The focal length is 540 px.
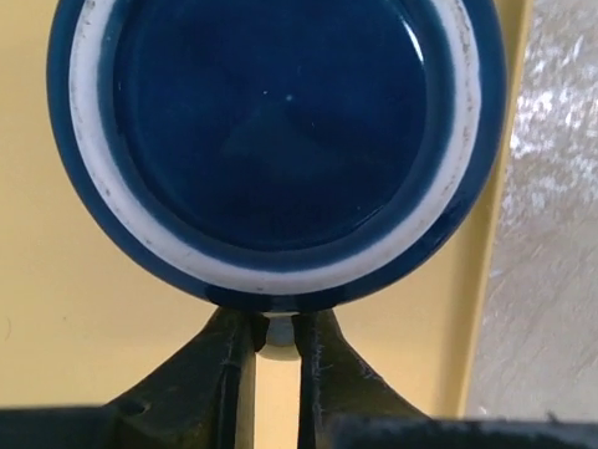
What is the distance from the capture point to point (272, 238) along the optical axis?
3.80 inches

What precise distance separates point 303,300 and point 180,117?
0.04m

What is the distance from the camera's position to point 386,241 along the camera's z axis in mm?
93

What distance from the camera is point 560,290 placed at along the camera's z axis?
0.623 feet

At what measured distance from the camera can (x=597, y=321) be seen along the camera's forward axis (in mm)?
193

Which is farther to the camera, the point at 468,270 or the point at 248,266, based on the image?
the point at 468,270

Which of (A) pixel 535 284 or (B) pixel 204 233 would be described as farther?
(A) pixel 535 284

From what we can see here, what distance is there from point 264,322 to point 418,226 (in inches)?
1.72

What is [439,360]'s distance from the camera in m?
0.20

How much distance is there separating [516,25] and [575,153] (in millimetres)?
47

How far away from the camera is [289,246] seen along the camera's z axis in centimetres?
9.6

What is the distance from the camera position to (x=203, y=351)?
97mm

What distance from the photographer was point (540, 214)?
7.15 inches

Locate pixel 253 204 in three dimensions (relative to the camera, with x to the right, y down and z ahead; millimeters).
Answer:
(-8, -4, 96)

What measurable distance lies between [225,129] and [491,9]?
49 millimetres

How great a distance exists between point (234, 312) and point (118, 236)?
0.03 meters

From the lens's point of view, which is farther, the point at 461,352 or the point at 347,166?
the point at 461,352

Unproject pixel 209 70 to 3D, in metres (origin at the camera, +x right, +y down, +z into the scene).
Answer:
(-0.015, -0.026, 0.091)

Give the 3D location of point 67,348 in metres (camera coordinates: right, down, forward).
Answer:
(-0.092, 0.050, 0.216)

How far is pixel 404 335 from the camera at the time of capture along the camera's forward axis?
0.652 feet
